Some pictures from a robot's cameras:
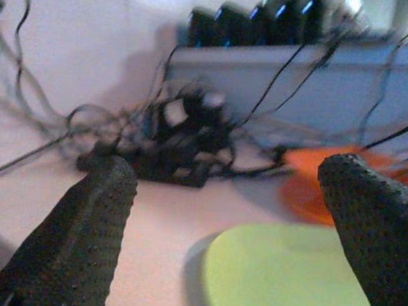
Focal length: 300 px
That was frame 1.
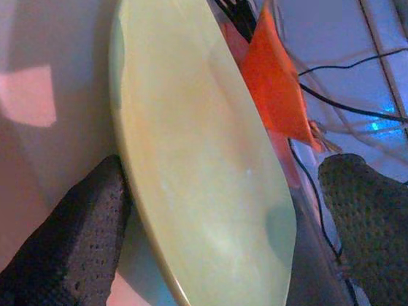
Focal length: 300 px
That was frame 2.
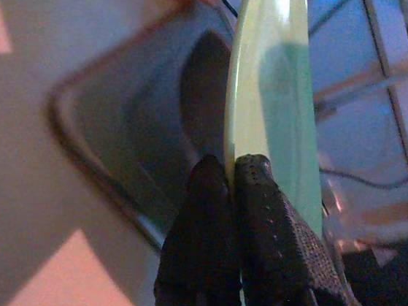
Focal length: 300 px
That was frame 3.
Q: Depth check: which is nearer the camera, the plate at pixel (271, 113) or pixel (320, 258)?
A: Pixel (320, 258)
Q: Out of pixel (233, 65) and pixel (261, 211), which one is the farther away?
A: Pixel (233, 65)
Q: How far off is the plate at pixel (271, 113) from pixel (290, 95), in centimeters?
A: 3.5 centimeters
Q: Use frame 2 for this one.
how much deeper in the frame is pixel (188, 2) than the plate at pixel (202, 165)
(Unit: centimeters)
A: 2.7 centimeters
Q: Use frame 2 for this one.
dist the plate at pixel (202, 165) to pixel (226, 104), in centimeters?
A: 7.8 centimeters
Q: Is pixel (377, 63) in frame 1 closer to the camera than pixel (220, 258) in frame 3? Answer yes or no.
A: No
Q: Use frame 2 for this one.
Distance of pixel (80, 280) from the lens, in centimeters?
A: 6.2 centimeters
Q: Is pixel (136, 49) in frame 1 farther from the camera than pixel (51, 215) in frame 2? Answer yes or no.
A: Yes
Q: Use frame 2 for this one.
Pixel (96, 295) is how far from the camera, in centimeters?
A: 6.8 centimeters
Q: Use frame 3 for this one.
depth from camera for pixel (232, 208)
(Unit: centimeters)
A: 7.7 centimeters
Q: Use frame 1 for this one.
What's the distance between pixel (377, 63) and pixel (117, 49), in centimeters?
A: 53.5 centimeters
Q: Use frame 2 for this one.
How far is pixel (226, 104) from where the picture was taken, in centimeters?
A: 22.1 centimeters
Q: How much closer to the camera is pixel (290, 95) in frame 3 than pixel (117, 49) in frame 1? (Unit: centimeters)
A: 45.9 centimeters
